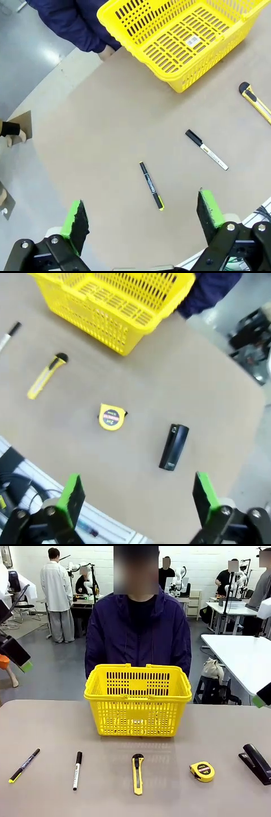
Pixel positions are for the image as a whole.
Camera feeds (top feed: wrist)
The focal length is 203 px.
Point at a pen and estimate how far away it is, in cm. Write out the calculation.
Pixel: (150, 185)
Edges: (141, 162), (162, 210)
Span in pixels = √((162 - 141)² + (210 - 162)²) = 52 px
Actual span ≈ 13.5 cm
Distance = focal length · actual span / span in pixels = 203 · 13.5 / 52 = 52.7 cm
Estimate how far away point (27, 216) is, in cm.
169.6
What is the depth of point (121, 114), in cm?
55.6
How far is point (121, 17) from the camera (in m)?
0.431
